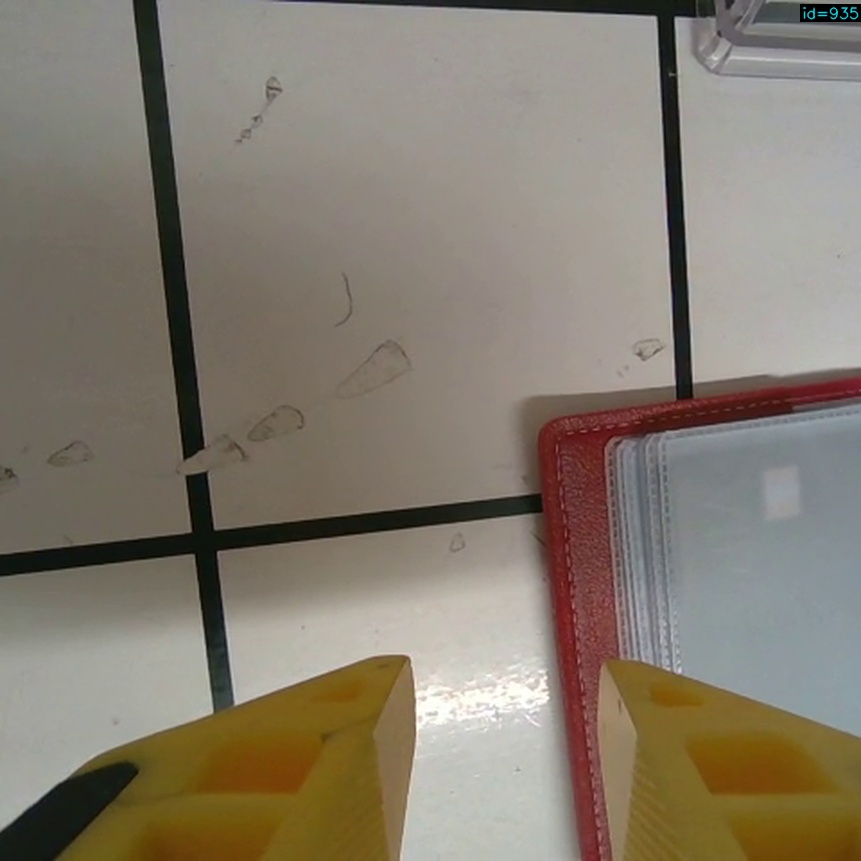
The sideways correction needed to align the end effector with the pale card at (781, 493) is 6 centimeters right.
